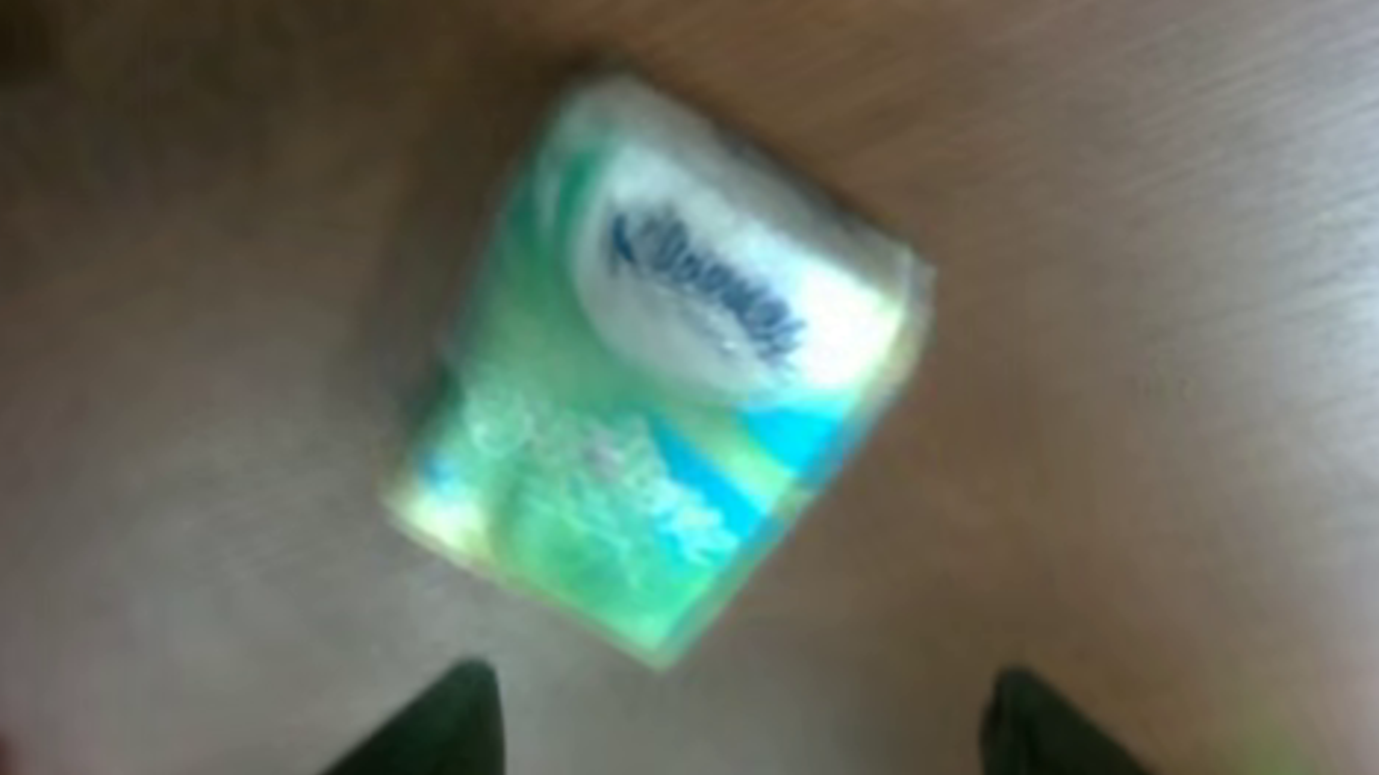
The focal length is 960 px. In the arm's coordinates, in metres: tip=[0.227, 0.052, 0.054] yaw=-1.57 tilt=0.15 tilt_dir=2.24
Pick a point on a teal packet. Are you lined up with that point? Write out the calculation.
Teal packet: pixel (685, 346)
Spot straight below the gripper: (783, 428)
Offset right in the picture ≈ -0.014 m
Offset up in the picture ≈ 0.013 m
Picture right, in the arm's axes = (cos(yaw), sin(yaw)) = (cos(-1.57), sin(-1.57)) = (0.001, -1.000)
Picture up, in the arm's axes = (-sin(yaw), cos(yaw)) = (1.000, 0.001)
Move = offset right × picture right + offset up × picture up = -0.014 × (0.001, -1.000) + 0.013 × (1.000, 0.001) = (0.013, 0.014) m
New position = tip + move = (0.227, 0.052) + (0.013, 0.014) = (0.240, 0.066) m
Distance to move = √(0.013² + 0.014²) = 0.019 m
Lined up (within 0.02 m)? 0.019 < 0.02, so yes
